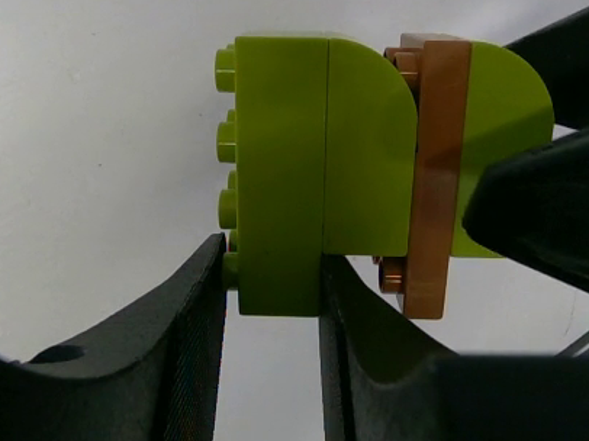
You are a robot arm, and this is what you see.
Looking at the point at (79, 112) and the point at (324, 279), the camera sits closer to the point at (324, 279).
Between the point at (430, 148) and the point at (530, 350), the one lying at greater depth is the point at (530, 350).
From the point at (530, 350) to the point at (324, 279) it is 30 centimeters.
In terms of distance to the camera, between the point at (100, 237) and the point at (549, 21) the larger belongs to the point at (549, 21).
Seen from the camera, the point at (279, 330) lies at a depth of 30 centimeters.
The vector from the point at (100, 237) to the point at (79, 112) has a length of 6 centimeters.
